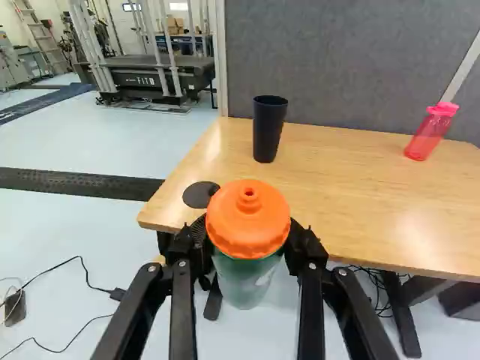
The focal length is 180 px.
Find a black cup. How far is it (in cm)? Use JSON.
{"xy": [268, 130], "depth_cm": 46.5}
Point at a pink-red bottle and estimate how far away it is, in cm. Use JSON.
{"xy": [430, 131], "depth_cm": 51.5}
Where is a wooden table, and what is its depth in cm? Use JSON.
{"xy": [337, 187], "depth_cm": 46.6}
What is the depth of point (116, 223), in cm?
119.9
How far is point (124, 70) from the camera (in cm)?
252.5
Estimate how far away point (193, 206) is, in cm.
40.3
